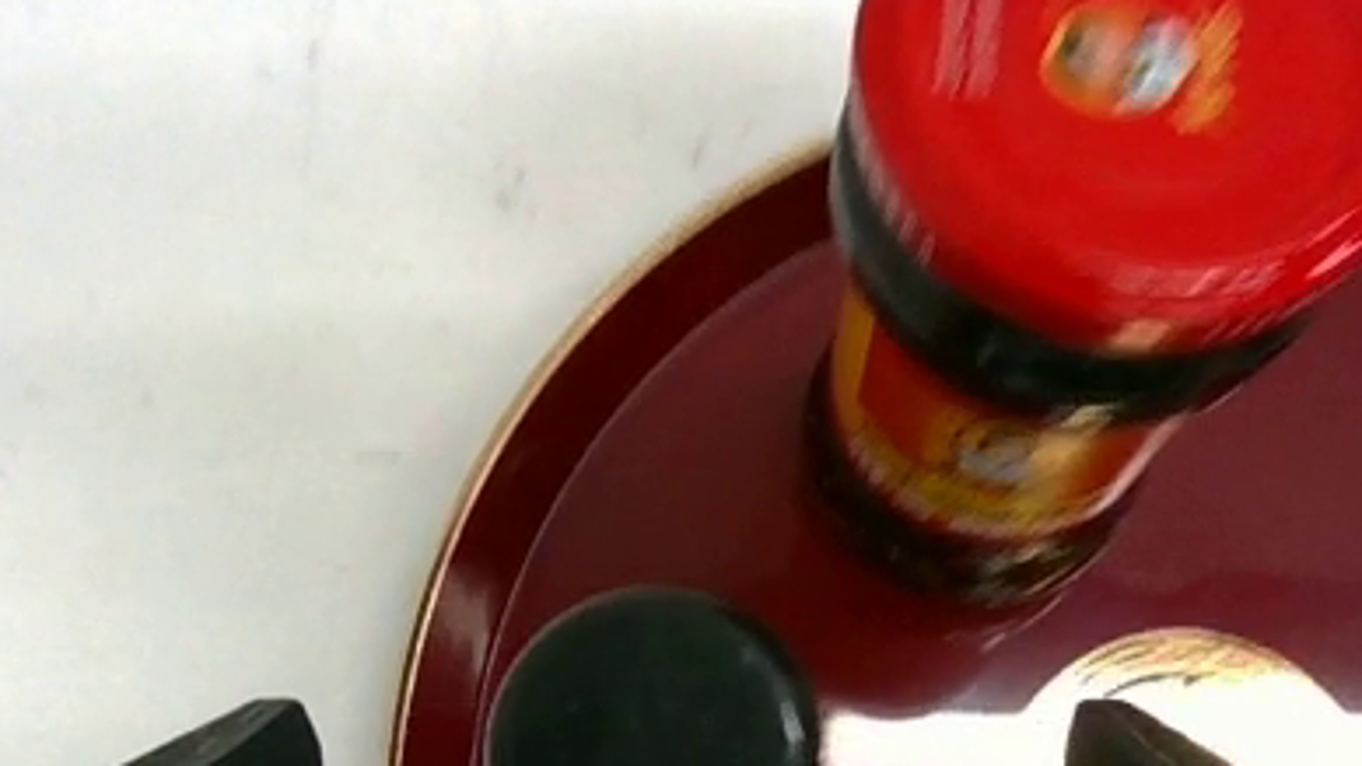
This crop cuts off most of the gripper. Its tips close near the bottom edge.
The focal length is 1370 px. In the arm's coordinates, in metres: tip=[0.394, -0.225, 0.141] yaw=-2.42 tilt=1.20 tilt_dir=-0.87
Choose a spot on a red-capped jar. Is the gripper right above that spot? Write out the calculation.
Red-capped jar: at (1129, 134)
Where the gripper would land: (682, 756)
Error right in the image ≈ 0.049 m
Error up in the image ≈ 0.063 m
Image right, in the arm's axes = (cos(yaw), sin(yaw)) = (cos(-2.42), sin(-2.42)) = (-0.751, -0.661)
Image up, in the arm's axes = (-sin(yaw), cos(yaw)) = (0.661, -0.751)
Move = error right × image right + error up × image up = 0.049 × (-0.751, -0.661) + 0.063 × (0.661, -0.751) = (0.005, -0.080) m
Goal = tip + move = (0.394, -0.225) + (0.005, -0.080) = (0.399, -0.305) m
Distance to move = √(0.005² + (-0.080)²) = 0.080 m
Lined up (within 0.02 m)? 0.080 ≥ 0.02, so no
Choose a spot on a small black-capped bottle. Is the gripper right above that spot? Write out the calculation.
Small black-capped bottle: at (656, 729)
Where the gripper would land: (682, 756)
Error right in the image ≈ -0.002 m
Error up in the image ≈ 0.003 m
Image right, in the arm's axes = (cos(yaw), sin(yaw)) = (cos(-2.42), sin(-2.42)) = (-0.751, -0.661)
Image up, in the arm's axes = (-sin(yaw), cos(yaw)) = (0.661, -0.751)
Move = error right × image right + error up × image up = -0.002 × (-0.751, -0.661) + 0.003 × (0.661, -0.751) = (0.003, -0.001) m
Goal = tip + move = (0.394, -0.225) + (0.003, -0.001) = (0.397, -0.226) m
Distance to move = √(0.003² + (-0.001)²) = 0.003 m
Lined up (within 0.02 m)? 0.003 < 0.02, so yes
